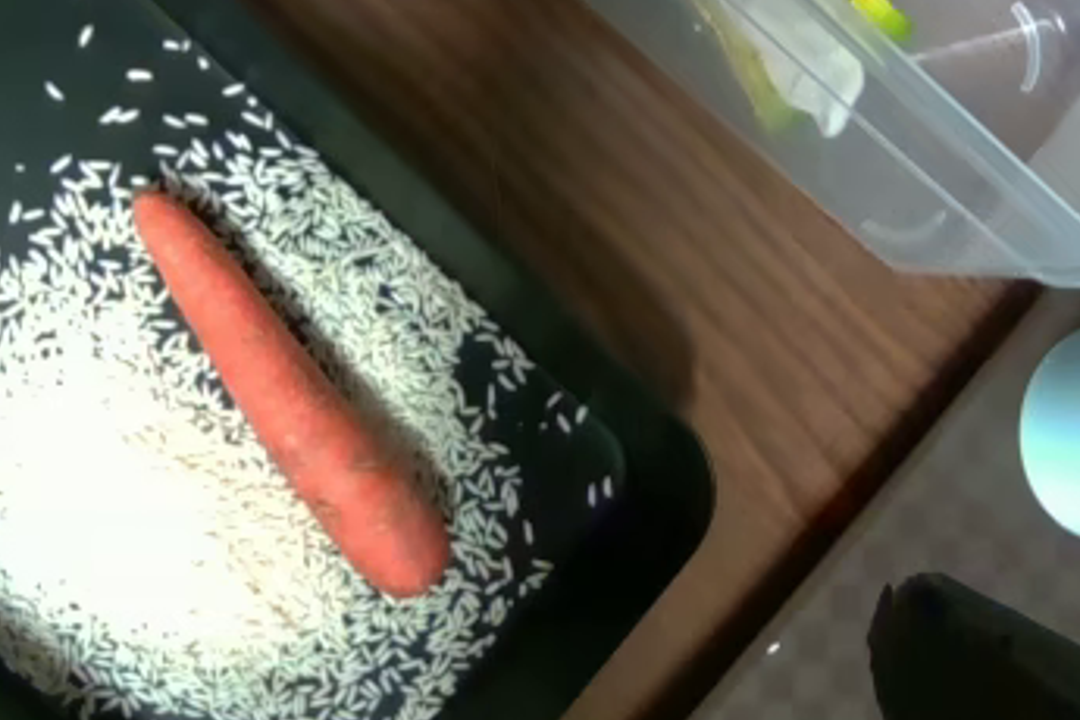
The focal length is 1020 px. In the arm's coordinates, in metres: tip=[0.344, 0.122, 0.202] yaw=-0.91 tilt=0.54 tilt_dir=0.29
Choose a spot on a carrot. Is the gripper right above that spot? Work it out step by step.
Carrot: at (345, 471)
Spot straight below the gripper: (244, 422)
Offset right in the image: about 0.026 m
Offset up in the image: about -0.012 m
Image right, in the arm's axes = (cos(yaw), sin(yaw)) = (cos(-0.91), sin(-0.91)) = (0.614, -0.790)
Image up, in the arm's axes = (-sin(yaw), cos(yaw)) = (0.790, 0.614)
Move = offset right * image right + offset up * image up = 0.026 * (0.614, -0.790) + (-0.012) * (0.790, 0.614) = (0.006, -0.028) m
New position = tip + move = (0.344, 0.122) + (0.006, -0.028) = (0.350, 0.094) m
Distance to move = sqrt(0.006^2 + (-0.028)^2) = 0.029 m
Lined up (within 0.02 m)? 0.029 >= 0.02, so no
